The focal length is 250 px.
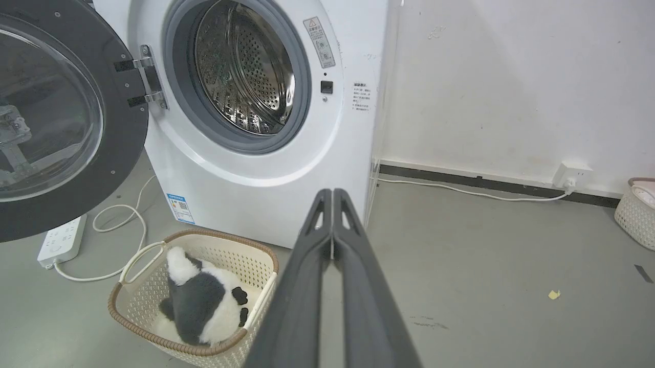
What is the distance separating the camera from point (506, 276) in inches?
26.77

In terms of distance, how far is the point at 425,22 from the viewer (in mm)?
787

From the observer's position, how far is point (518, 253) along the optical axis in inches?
29.34

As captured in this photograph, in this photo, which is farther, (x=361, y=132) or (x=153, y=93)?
(x=153, y=93)

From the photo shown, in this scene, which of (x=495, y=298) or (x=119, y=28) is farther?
(x=495, y=298)

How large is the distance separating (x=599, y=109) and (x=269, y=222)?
43.04 inches

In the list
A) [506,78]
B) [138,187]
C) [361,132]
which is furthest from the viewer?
[138,187]

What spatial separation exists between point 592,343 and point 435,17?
947 millimetres

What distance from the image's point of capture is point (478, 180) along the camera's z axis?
39.73 inches

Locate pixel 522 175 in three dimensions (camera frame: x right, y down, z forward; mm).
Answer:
(753, -24, 952)

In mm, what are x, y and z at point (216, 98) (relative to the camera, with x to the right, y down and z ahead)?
(-289, -219, 656)

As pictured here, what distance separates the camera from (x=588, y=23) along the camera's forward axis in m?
0.668

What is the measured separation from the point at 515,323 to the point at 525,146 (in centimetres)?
62.8

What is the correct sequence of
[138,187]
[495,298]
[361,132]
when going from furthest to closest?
[138,187] > [495,298] > [361,132]

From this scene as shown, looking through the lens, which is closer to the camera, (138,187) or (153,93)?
(153,93)

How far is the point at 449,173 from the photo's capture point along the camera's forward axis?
1.023m

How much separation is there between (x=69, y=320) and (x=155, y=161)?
1.426 feet

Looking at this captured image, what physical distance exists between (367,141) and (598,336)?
0.700 metres

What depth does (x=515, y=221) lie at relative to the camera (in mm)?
863

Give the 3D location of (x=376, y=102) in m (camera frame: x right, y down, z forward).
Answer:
(0.085, -0.137, 0.433)

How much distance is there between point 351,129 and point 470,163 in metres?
0.732

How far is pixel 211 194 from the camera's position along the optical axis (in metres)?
0.695

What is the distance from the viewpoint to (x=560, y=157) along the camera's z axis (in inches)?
34.58
